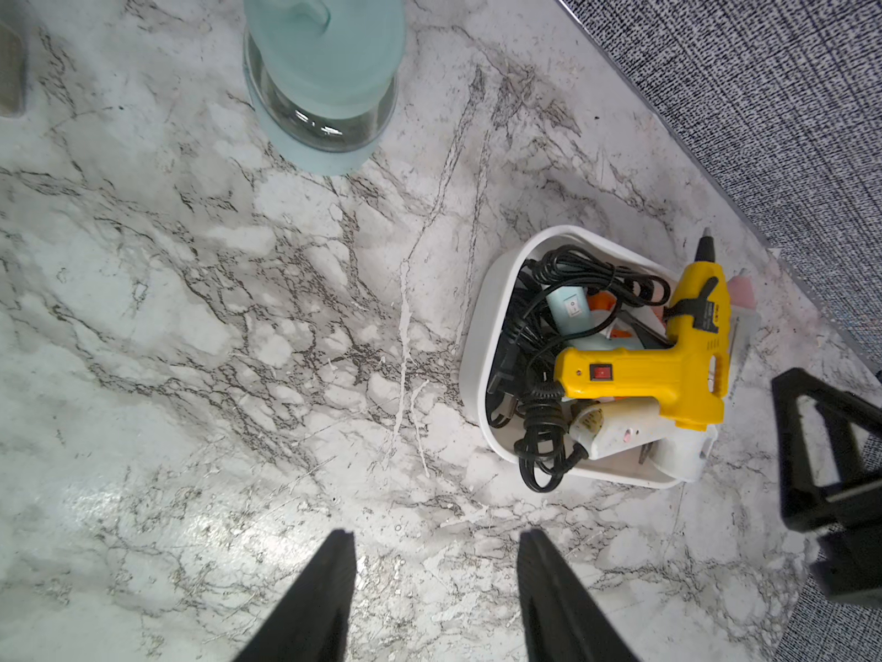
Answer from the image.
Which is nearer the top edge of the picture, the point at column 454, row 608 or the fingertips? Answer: The fingertips are nearer the top of the picture than the point at column 454, row 608.
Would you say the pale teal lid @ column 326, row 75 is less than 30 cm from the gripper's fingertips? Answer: yes
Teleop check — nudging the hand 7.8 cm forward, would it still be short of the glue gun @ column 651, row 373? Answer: yes
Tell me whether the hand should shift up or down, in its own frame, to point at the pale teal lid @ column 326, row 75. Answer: It's up in the gripper's frame.
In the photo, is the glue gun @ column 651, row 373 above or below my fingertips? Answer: The glue gun @ column 651, row 373 appears above the fingertips in the photo.
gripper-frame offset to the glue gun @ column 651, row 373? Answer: Move the gripper 0.136 m right, 0.033 m down and 0.132 m forward.
